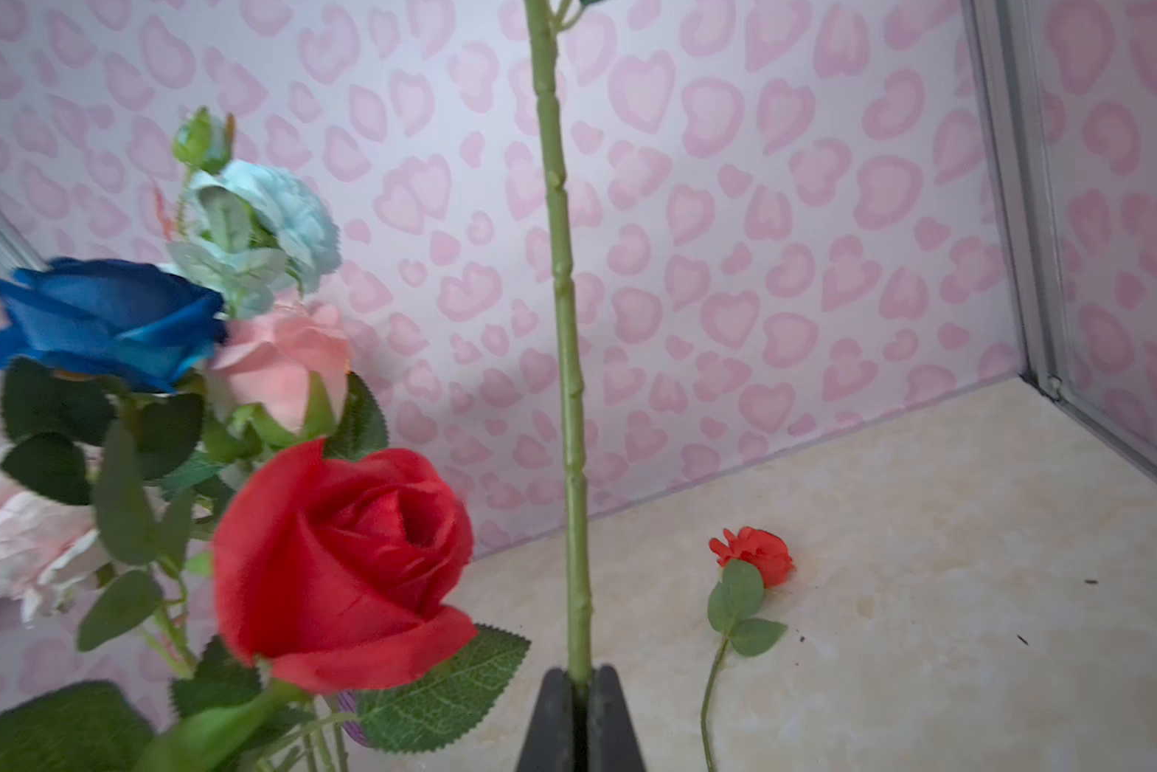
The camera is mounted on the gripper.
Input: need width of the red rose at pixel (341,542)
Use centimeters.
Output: About 5.5 centimeters
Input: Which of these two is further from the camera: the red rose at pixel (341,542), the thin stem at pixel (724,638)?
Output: The thin stem
